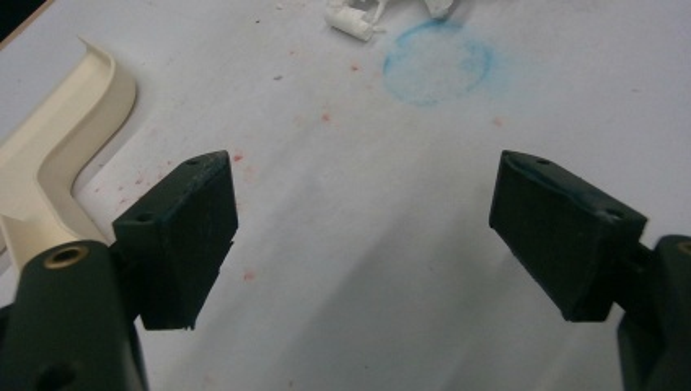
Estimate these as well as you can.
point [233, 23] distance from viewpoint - 9 in
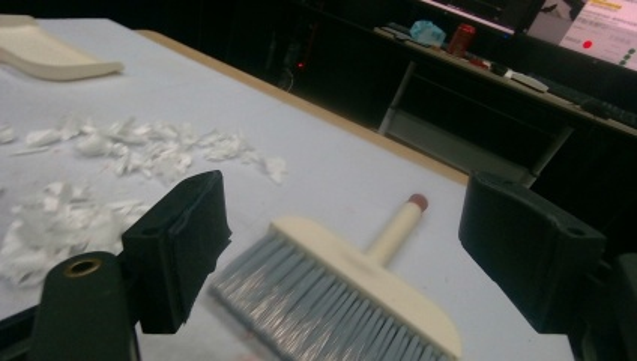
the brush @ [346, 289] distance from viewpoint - 10 in
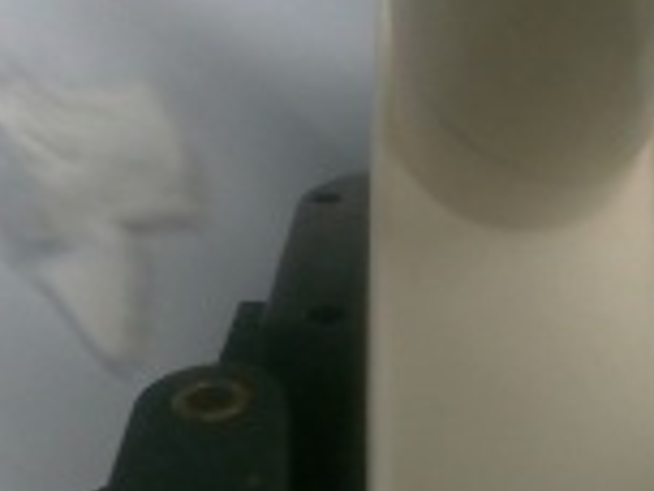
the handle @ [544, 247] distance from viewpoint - 3 in
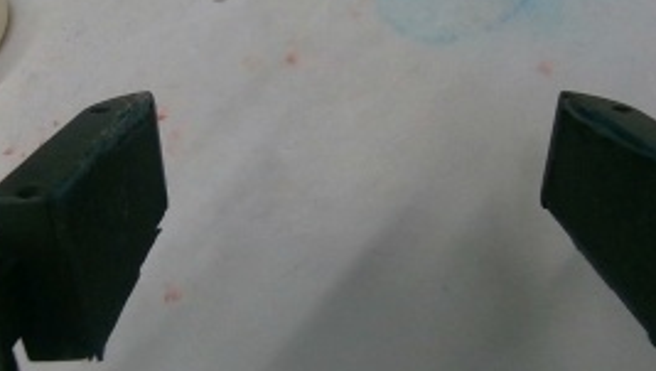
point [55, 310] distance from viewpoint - 3 in
